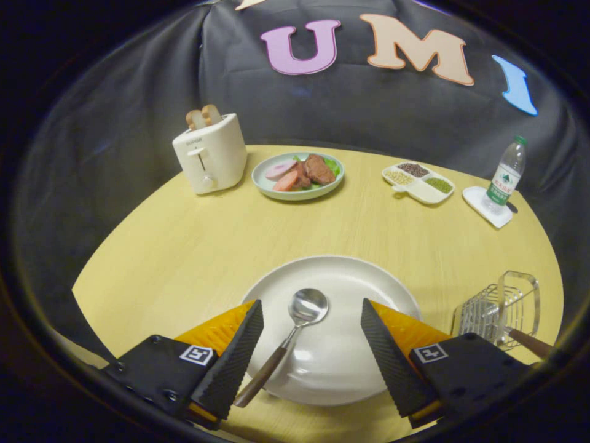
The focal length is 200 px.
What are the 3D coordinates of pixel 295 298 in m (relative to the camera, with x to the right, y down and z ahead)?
(-0.001, 0.109, 0.232)

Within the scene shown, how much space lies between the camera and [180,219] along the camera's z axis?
416 millimetres

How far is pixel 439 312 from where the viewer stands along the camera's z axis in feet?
0.637

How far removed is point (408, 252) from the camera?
285 millimetres

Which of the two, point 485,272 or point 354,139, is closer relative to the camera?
point 485,272

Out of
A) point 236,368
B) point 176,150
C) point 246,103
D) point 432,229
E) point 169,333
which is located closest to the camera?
point 236,368

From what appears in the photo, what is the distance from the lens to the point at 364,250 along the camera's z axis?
0.303m

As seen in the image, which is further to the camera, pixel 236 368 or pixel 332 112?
pixel 332 112

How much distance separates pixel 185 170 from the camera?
0.417 metres

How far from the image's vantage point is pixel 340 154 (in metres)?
0.613

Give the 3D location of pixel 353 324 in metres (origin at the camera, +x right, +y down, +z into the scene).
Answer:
(0.067, 0.141, 0.204)

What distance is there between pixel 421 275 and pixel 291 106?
0.740 m

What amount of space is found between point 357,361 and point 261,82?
3.039 ft

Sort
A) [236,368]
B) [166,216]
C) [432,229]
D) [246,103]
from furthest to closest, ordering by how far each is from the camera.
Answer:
[246,103] > [166,216] > [432,229] > [236,368]

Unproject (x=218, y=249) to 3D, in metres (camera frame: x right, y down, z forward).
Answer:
(-0.135, 0.055, 0.334)

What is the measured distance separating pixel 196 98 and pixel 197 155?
630 millimetres

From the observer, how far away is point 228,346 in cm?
7.7

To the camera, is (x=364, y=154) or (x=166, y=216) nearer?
(x=166, y=216)

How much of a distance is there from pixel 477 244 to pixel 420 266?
0.504ft

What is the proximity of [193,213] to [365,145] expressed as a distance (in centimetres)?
61.4

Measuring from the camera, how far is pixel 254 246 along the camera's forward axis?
33.2 cm

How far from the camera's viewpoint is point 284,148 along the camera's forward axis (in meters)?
0.702

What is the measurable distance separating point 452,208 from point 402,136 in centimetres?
37.7
